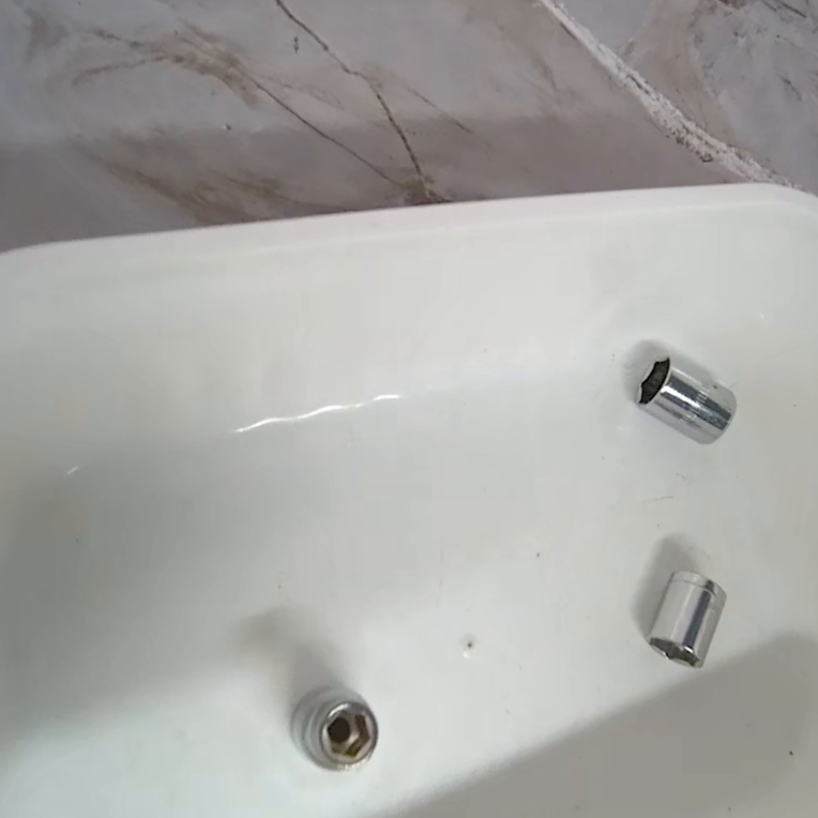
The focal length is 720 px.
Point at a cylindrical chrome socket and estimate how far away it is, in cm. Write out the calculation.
Pixel: (691, 606)
Edges: (672, 658), (702, 576)
Span in pixels = sqrt((702 - 672)**2 + (658 - 576)**2) = 87 px
Physical span ~ 2.3 cm
Depth = focal length * physical span / span in pixels = 720 * 2.3 / 87 = 19.0 cm
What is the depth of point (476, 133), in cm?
22.5
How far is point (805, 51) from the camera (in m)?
0.289
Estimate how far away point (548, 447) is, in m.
0.208
